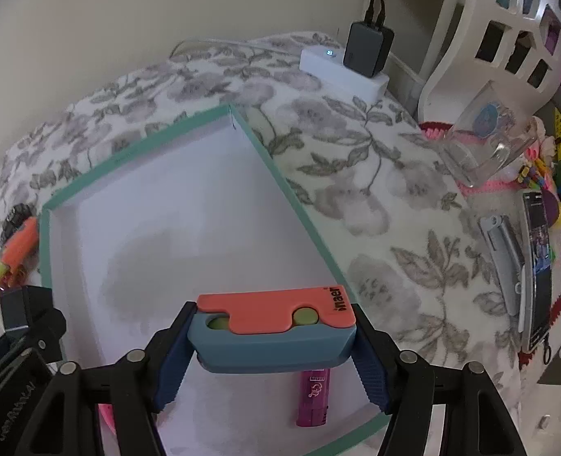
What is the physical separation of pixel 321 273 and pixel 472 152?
230 mm

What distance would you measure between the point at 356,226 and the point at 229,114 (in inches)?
6.34

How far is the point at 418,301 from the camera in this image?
0.573ft

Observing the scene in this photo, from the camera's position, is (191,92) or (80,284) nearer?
(80,284)

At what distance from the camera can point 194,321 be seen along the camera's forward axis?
0.318 feet

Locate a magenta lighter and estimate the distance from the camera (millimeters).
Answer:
(313, 397), 135 millimeters

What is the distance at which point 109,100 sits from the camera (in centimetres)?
28.3

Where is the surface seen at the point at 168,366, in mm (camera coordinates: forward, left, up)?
(68, 37, -46)

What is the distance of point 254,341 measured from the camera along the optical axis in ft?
0.29

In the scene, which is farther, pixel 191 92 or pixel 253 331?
pixel 191 92

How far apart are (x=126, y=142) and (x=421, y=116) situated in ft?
1.20

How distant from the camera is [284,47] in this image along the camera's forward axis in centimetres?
32.8

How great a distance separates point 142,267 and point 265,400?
14.0 centimetres

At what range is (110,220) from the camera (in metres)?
0.20

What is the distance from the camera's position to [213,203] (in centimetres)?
20.4

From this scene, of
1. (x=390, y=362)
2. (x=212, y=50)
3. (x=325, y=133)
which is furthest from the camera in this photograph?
(x=212, y=50)

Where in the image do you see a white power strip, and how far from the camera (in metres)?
(343, 70), 0.259 metres

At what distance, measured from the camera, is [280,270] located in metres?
0.18

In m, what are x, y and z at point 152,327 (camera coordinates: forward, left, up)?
(0.162, 0.097, -0.075)
